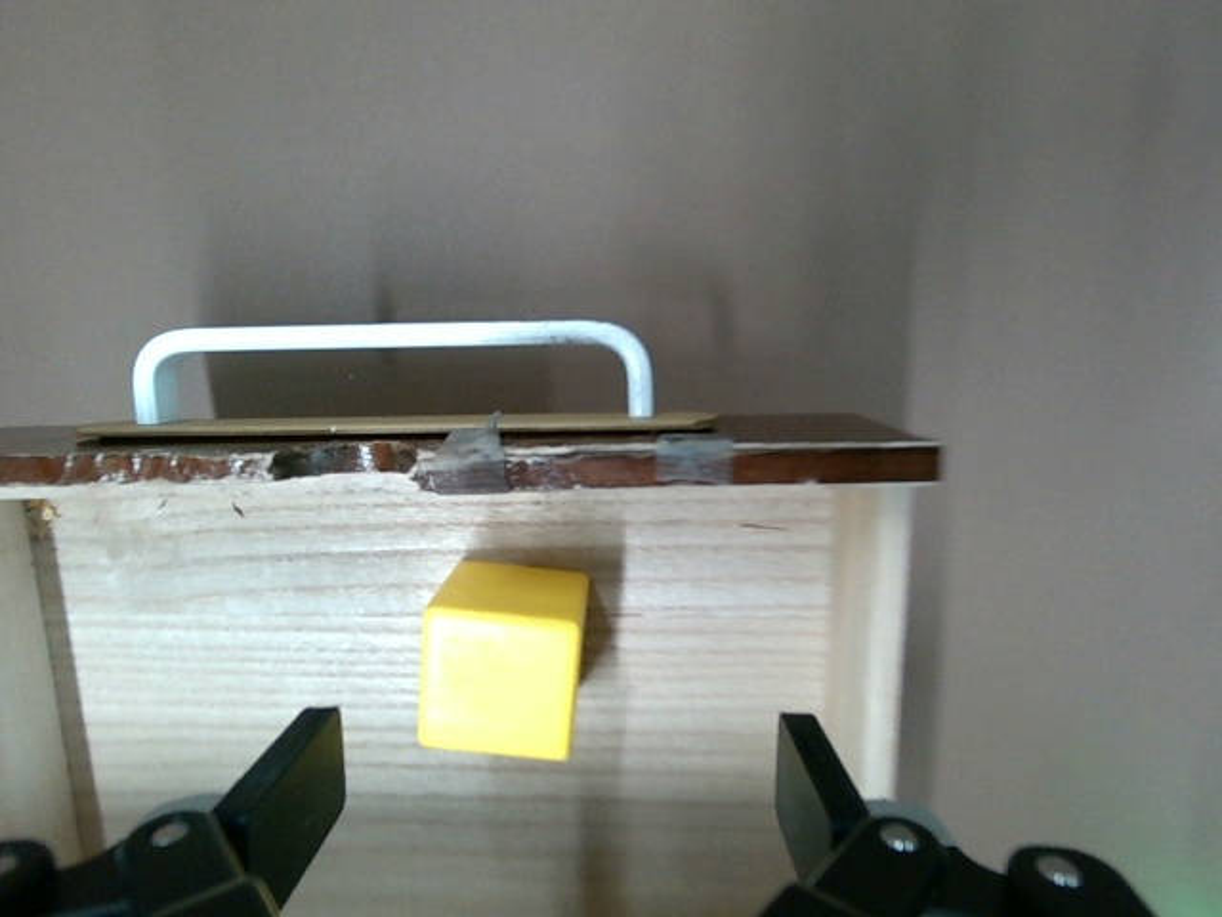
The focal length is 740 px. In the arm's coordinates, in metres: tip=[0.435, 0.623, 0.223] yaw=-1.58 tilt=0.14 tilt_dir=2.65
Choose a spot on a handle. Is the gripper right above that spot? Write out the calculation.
Handle: at (392, 337)
Going straight down, the gripper lands at: (602, 551)
Error right in the picture ~ -0.062 m
Error up in the picture ~ 0.080 m
Picture right, in the arm's axes = (cos(yaw), sin(yaw)) = (cos(-1.58), sin(-1.58)) = (-0.009, -1.000)
Picture up, in the arm's axes = (-sin(yaw), cos(yaw)) = (1.000, -0.009)
Move = error right * picture right + error up * picture up = -0.062 * (-0.009, -1.000) + 0.080 * (1.000, -0.009) = (0.081, 0.061) m
Goal = tip + move = (0.435, 0.623) + (0.081, 0.061) = (0.516, 0.684) m
Distance to move = sqrt(0.081**2 + 0.061**2) = 0.101 m
Lined up (within 0.02 m)? 0.101 >= 0.02, so no
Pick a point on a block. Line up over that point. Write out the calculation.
Block: at (501, 660)
Going straight down, the gripper lands at: (602, 551)
Error right in the picture ~ -0.029 m
Error up in the picture ~ -0.018 m
Picture right, in the arm's axes = (cos(yaw), sin(yaw)) = (cos(-1.58), sin(-1.58)) = (-0.009, -1.000)
Picture up, in the arm's axes = (-sin(yaw), cos(yaw)) = (1.000, -0.009)
Move = error right * picture right + error up * picture up = -0.029 * (-0.009, -1.000) + (-0.018) * (1.000, -0.009) = (-0.018, 0.029) m
Goal = tip + move = (0.435, 0.623) + (-0.018, 0.029) = (0.417, 0.652) m
Distance to move = sqrt((-0.018)**2 + 0.029**2) = 0.034 m
Already lined up (within 0.02 m)? 0.034 >= 0.02, so no
